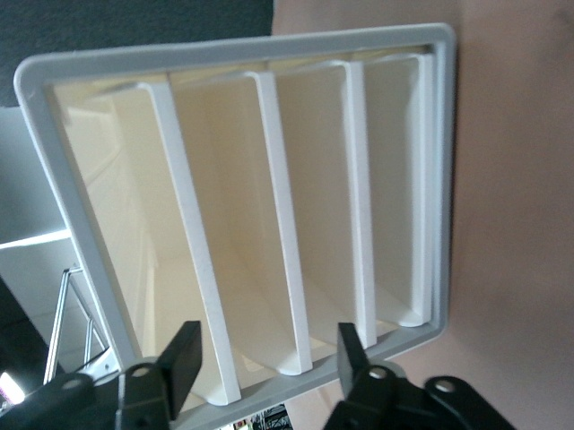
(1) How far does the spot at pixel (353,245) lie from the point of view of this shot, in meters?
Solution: 0.304 m
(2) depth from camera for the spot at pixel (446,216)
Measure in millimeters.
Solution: 310 mm
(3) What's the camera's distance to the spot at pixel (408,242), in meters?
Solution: 0.338 m
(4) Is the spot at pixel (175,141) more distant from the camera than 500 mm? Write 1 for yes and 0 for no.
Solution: 0
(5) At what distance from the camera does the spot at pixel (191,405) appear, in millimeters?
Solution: 279 mm
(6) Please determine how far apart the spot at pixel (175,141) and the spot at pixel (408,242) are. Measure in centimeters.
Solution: 23.5 cm
